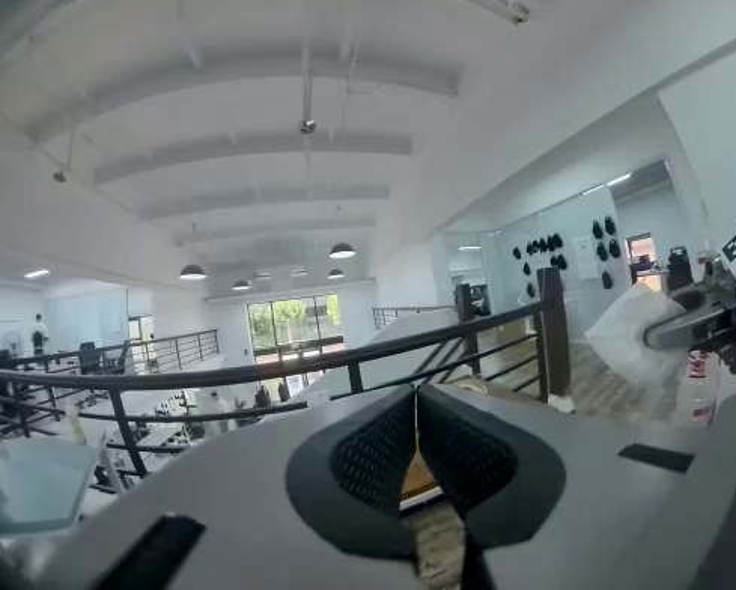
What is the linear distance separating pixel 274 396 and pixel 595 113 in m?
9.60

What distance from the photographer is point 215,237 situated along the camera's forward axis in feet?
16.22

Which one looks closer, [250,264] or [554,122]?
[554,122]

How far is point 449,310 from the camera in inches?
107.57

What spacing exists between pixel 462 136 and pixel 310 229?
427.2 centimetres

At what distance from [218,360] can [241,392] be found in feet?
4.51

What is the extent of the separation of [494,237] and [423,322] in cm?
280.1

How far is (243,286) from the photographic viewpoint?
20.072 feet

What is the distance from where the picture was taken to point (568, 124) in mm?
955

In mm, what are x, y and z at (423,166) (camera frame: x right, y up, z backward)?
(793, 1954, -3045)

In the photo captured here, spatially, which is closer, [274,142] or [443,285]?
[274,142]

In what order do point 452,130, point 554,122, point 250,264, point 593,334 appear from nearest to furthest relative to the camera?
point 593,334 < point 554,122 < point 452,130 < point 250,264

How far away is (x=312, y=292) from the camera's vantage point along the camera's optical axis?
6806mm

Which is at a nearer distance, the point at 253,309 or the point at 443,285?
the point at 443,285

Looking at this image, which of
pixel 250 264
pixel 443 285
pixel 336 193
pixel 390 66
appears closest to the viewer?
pixel 390 66

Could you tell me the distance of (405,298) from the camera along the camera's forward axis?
510.5 centimetres

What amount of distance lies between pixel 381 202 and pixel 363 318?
11.802ft

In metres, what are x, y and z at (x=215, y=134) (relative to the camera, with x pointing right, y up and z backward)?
(-2.159, 2.081, -2.461)

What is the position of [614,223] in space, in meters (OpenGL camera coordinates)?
(3.149, 0.885, -1.804)

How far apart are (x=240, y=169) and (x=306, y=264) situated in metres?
3.57

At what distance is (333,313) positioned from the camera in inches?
286.56

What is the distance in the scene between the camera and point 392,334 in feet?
8.31

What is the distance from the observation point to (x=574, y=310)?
266.0 cm
